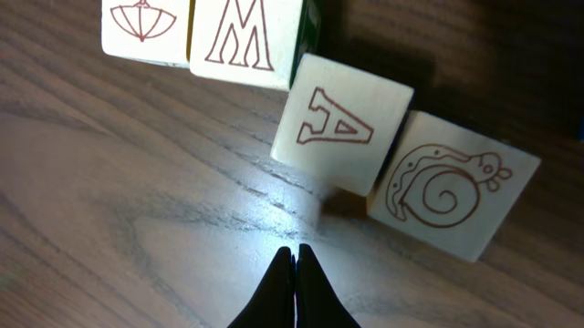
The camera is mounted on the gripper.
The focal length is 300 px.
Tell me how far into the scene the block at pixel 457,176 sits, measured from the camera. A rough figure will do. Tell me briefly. I'd estimate 7 cm.
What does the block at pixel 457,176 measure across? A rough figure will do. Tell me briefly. About 3 cm.
